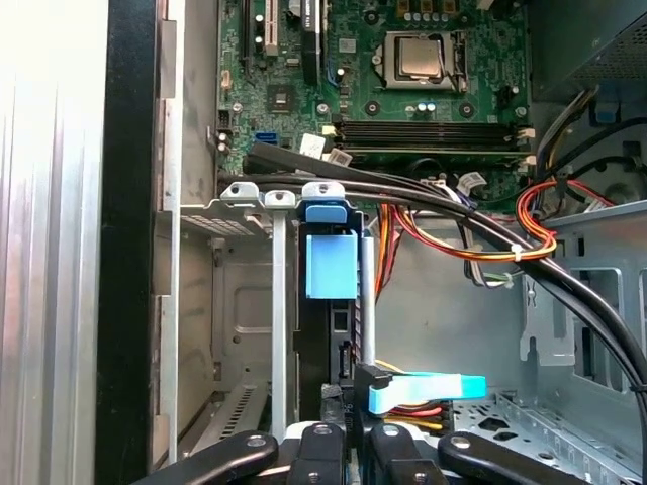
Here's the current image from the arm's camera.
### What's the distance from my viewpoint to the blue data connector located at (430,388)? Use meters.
approximately 0.142 m

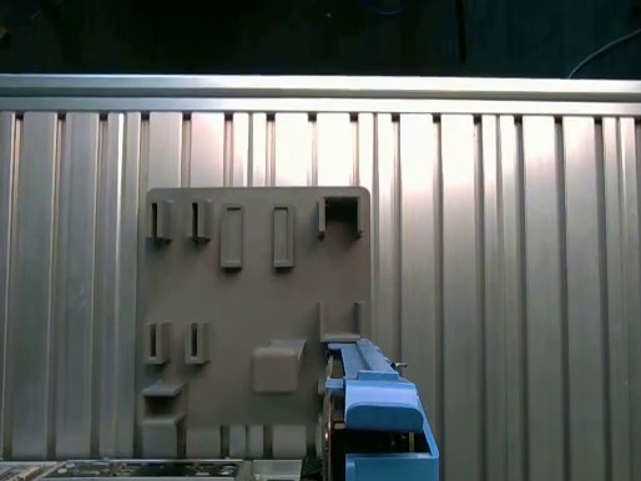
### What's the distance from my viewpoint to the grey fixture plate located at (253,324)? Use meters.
approximately 0.446 m

